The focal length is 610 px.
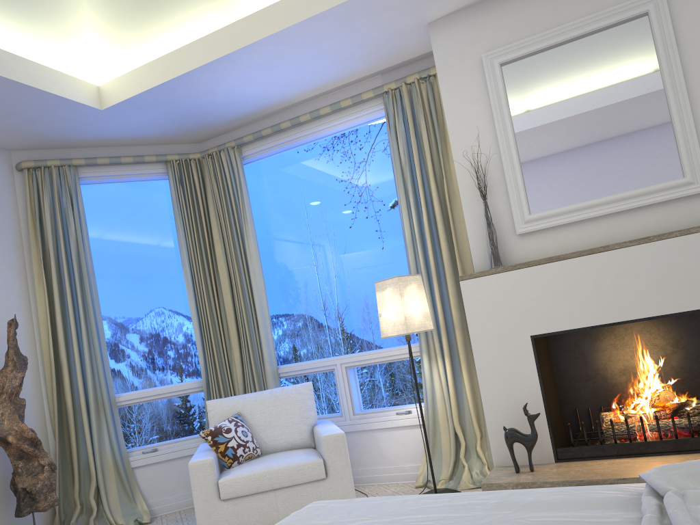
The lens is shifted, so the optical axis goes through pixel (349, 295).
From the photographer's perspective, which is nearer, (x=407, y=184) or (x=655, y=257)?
(x=655, y=257)

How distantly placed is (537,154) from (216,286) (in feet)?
7.76

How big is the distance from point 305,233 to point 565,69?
1902mm

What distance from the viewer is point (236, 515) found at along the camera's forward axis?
9.82ft

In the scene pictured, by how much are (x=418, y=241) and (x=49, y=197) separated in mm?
2399

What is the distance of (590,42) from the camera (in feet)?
9.42

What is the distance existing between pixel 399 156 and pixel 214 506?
221 cm

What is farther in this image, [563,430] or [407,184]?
[407,184]

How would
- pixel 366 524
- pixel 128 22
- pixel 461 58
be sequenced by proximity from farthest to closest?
pixel 128 22
pixel 461 58
pixel 366 524

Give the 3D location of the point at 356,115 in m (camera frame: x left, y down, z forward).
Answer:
(-0.04, -1.14, 3.83)

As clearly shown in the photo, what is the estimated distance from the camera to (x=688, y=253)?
2.62m

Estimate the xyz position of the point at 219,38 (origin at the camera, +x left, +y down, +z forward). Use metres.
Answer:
(0.70, -1.36, 3.21)

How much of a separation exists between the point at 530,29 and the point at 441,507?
2.56m

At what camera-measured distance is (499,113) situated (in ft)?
9.98

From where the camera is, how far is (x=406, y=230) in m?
3.61

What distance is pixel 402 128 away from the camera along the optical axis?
363 centimetres

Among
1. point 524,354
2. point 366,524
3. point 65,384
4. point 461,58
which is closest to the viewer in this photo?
point 366,524

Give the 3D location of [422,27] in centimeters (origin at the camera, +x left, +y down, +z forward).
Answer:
(-39, -144, 326)

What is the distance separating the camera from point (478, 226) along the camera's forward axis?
10.2 feet

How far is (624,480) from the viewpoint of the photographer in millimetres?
2438

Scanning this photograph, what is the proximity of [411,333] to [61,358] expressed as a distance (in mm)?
2228

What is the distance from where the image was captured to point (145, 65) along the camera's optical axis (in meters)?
3.44

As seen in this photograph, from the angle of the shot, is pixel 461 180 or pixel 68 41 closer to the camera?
pixel 461 180
